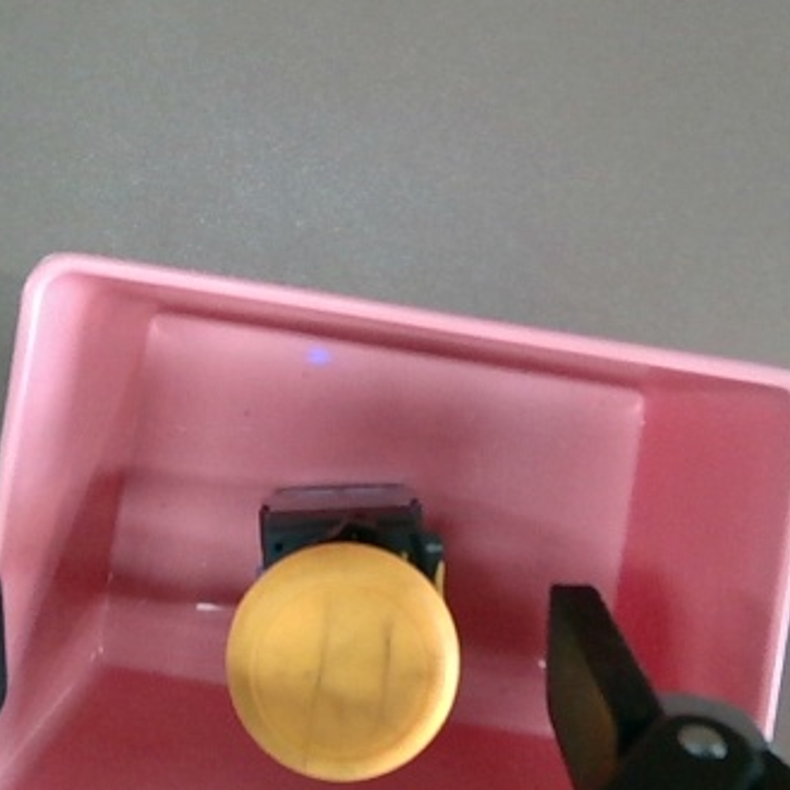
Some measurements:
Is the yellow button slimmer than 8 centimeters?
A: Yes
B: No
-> A
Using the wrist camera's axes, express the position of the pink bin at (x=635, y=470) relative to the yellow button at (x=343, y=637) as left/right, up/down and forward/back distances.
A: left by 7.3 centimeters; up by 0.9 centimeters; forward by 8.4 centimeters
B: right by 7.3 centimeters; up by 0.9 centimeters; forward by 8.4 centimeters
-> B
